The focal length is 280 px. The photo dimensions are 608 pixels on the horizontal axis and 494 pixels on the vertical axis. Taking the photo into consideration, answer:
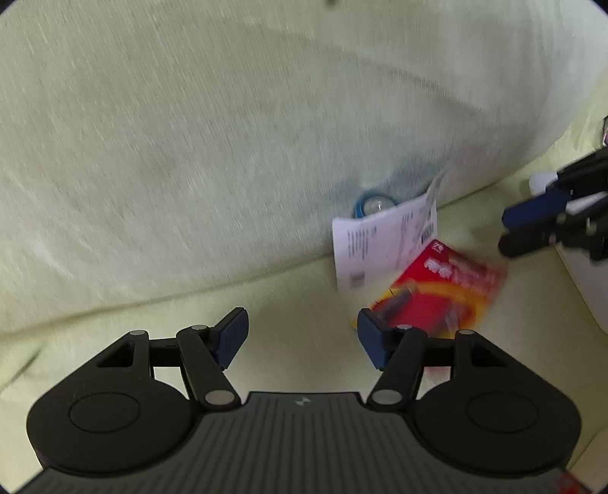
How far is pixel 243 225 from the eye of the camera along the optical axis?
0.627ft

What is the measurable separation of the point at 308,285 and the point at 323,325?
0.032m

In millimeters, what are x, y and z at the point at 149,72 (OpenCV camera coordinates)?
(-71, -80, 96)

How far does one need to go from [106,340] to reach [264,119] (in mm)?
215

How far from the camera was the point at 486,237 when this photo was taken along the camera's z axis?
199 mm

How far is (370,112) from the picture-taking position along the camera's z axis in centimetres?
15.0

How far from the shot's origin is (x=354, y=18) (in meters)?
0.104

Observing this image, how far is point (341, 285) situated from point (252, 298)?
0.064 m

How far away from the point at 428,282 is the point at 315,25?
6.75 inches

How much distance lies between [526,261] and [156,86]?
10.67 inches

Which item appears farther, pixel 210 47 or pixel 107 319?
pixel 107 319

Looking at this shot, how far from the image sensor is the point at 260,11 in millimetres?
92

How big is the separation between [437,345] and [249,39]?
0.147 meters

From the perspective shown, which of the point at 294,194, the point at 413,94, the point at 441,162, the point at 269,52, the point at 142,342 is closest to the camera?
the point at 142,342

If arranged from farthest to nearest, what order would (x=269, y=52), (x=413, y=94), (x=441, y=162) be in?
(x=441, y=162) > (x=413, y=94) > (x=269, y=52)

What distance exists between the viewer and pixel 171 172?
5.55 inches

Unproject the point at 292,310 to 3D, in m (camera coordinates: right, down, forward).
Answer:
(-0.009, 0.041, 0.189)

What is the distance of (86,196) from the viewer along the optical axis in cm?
13.0

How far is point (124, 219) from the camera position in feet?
0.501

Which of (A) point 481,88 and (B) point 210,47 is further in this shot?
(A) point 481,88

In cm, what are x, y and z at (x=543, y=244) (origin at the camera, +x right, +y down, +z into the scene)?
(16.8, -0.3, 14.9)

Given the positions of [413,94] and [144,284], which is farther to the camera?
[144,284]

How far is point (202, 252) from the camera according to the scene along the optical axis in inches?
7.81
